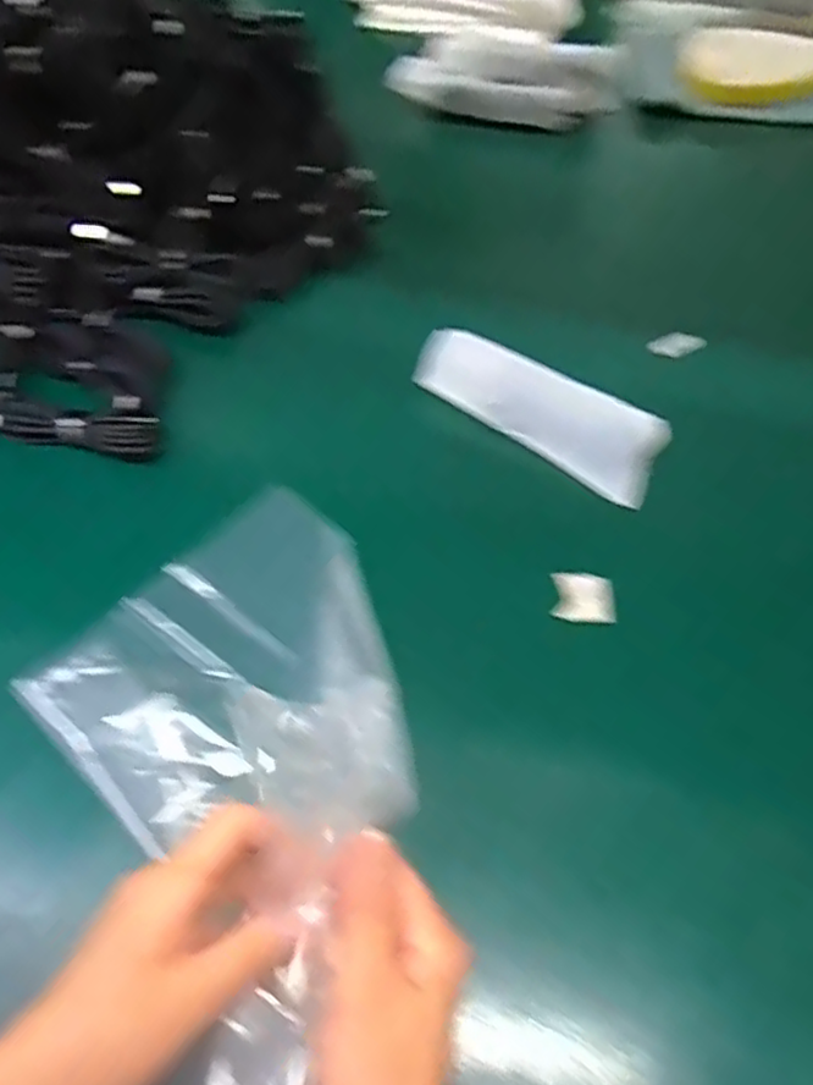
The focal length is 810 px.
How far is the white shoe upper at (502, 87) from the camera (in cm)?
71.0
